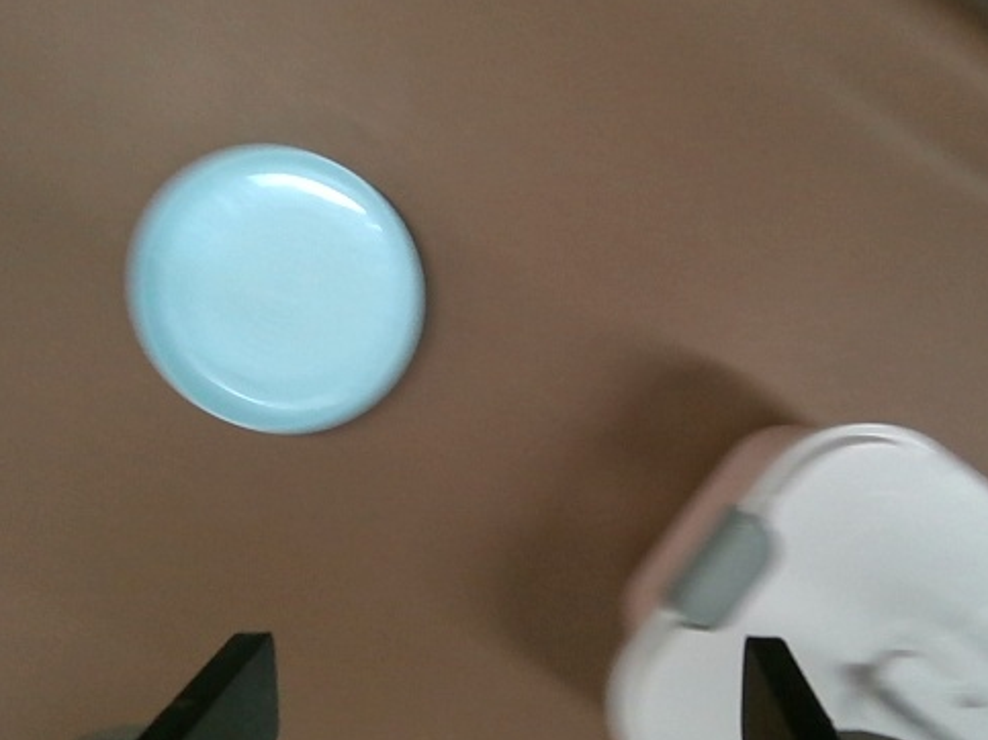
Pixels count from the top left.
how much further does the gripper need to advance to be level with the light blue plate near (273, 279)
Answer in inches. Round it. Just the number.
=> 15
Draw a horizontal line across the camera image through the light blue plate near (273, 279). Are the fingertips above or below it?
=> below
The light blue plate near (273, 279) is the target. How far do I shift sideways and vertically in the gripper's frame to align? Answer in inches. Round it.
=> 7 to the left, 4 up
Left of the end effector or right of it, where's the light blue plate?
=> left
